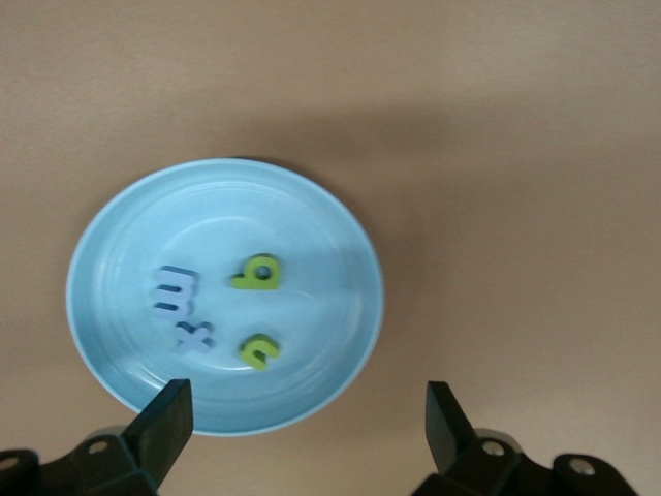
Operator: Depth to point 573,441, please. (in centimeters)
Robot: In camera coordinates, point 573,441 has a depth of 39.2 cm.
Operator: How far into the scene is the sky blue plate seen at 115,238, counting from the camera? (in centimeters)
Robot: From the lens, the sky blue plate seen at 115,238 is about 24.8 cm away.
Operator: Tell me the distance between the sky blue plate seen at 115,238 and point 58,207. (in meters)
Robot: From the sky blue plate seen at 115,238 to point 58,207 it is 0.041 m.
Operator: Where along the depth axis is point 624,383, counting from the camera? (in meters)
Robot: Point 624,383 sits 0.378 m from the camera.
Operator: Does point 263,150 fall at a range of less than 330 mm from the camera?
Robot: Yes.
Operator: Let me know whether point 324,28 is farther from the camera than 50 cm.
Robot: No.
